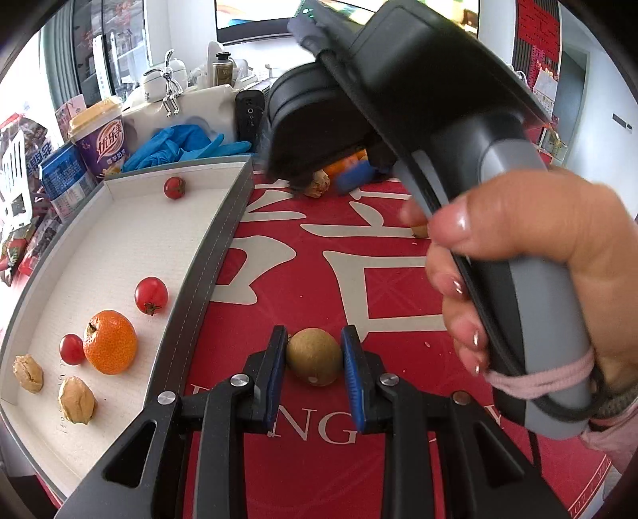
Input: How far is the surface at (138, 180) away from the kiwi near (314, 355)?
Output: 26.2 cm
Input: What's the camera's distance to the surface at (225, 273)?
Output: 15.8 cm
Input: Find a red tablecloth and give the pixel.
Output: (303, 288)
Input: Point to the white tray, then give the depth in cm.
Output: (207, 256), 13.5 cm
